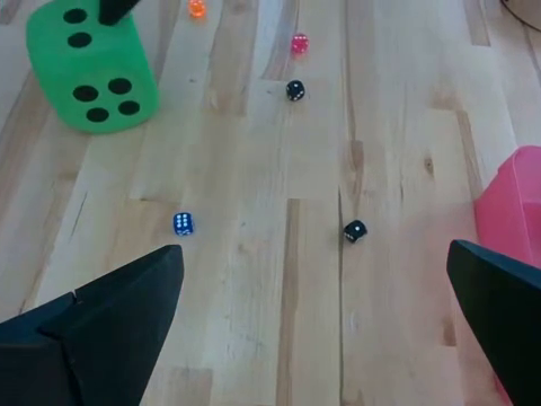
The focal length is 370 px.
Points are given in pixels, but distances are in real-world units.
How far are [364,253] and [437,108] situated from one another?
175mm

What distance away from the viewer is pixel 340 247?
0.965 feet

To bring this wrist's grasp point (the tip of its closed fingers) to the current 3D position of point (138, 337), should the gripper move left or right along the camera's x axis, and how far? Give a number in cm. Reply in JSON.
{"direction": "left", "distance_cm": 4.5}

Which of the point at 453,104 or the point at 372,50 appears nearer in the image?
the point at 453,104

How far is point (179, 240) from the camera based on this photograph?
11.56 inches

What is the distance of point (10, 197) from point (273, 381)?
0.252m

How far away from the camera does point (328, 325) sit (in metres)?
0.269

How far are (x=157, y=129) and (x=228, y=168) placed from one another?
0.077 m

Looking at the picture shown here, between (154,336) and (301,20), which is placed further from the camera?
(301,20)

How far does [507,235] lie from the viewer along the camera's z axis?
0.255 meters

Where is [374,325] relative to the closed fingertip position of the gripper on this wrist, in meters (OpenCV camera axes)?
(0.061, 0.073, 0.161)

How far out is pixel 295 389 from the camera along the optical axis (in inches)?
9.86

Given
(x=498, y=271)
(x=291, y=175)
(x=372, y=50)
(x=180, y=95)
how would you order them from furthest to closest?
1. (x=372, y=50)
2. (x=180, y=95)
3. (x=291, y=175)
4. (x=498, y=271)

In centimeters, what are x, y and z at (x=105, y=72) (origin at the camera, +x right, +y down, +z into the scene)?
(-12.3, -9.7, 27.9)

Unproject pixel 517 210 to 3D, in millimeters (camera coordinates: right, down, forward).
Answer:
(171, 5, 244)

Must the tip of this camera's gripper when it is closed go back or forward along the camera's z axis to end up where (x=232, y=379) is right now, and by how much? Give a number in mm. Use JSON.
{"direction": "forward", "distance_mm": 144}

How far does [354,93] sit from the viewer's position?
363mm

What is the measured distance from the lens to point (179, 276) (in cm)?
10.7

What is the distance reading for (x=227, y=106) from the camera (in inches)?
13.83

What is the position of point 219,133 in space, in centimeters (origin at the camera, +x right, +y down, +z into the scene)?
(-4.6, -6.3, 33.8)

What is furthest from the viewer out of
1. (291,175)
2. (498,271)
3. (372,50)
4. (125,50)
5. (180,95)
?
(372,50)

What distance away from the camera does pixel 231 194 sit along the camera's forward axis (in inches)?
12.29

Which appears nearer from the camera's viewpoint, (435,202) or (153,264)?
(153,264)

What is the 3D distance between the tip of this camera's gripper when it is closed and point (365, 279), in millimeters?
189

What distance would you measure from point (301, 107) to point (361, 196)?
0.349 ft

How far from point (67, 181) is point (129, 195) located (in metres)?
0.054

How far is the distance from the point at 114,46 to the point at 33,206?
14.3 cm
